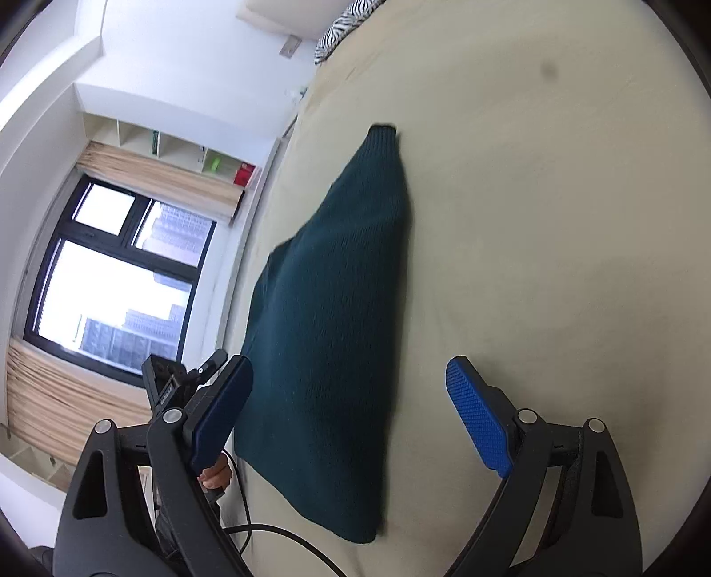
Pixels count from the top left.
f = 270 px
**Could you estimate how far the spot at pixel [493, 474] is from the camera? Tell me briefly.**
Close to 6.4 centimetres.

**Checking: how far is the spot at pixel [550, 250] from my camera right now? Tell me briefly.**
About 7.2 centimetres.

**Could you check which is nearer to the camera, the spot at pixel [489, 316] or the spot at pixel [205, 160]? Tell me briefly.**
That would be the spot at pixel [489, 316].

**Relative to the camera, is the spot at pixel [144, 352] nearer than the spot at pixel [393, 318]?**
no

